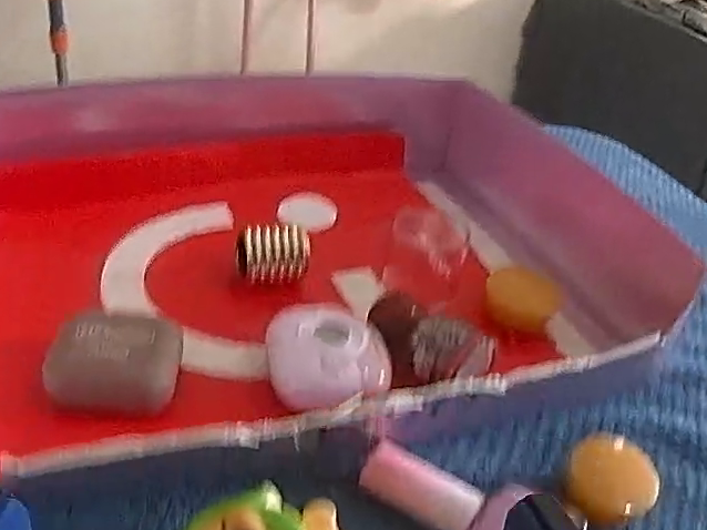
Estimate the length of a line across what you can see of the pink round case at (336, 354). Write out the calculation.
True size ≈ 4.5 cm
Edge pixels: (266, 362), (386, 350)
Size in the image = √((386 - 266)² + (362 - 350)²) = 121 px
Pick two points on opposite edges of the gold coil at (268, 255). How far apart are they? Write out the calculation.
True size ≈ 3.4 cm
Edge pixels: (235, 255), (310, 255)
Size in the image = 310 - 235 = 75 px
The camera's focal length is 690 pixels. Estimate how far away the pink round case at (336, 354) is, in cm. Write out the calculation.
Depth = focal length · true size / size in the image = 690 · 4.5 / 121 = 25.7 cm
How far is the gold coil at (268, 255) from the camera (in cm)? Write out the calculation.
Depth = focal length · true size / size in the image = 690 · 3.4 / 75 = 31.3 cm
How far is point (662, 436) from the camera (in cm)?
25.5
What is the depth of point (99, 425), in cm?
23.8
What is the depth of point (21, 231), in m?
0.34
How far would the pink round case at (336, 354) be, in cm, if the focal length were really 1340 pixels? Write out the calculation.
Depth = focal length · true size / size in the image = 1340 · 4.5 / 121 = 49.8 cm
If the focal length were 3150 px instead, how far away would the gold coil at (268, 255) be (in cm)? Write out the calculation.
Depth = focal length · true size / size in the image = 3150 · 3.4 / 75 = 142.8 cm
